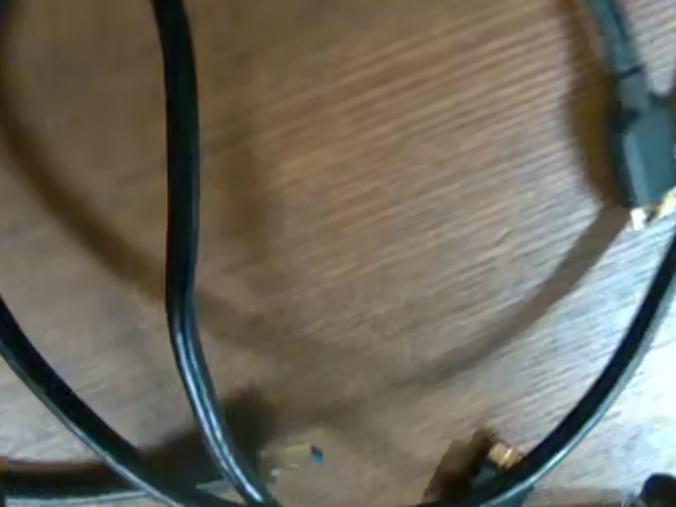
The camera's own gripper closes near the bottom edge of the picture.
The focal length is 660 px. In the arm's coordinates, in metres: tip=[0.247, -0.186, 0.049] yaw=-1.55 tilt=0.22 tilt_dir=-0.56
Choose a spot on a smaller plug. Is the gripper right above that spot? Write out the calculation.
Smaller plug: pixel (642, 126)
Going straight down, the gripper lands at: (295, 335)
Gap right in the picture ≈ 0.081 m
Gap up in the picture ≈ 0.051 m
Picture right, in the arm's axes = (cos(yaw), sin(yaw)) = (cos(-1.55), sin(-1.55)) = (0.021, -1.000)
Picture up, in the arm's axes = (-sin(yaw), cos(yaw)) = (1.000, 0.021)
Move = gap right · picture right + gap up · picture up = 0.081 · (0.021, -1.000) + 0.051 · (1.000, 0.021) = (0.053, -0.080) m
Target = tip + move = (0.247, -0.186) + (0.053, -0.080) = (0.300, -0.266) m
Distance to move = √(0.053² + (-0.080)²) = 0.096 m
Lined up (within 0.02 m)? 0.096 ≥ 0.02, so no
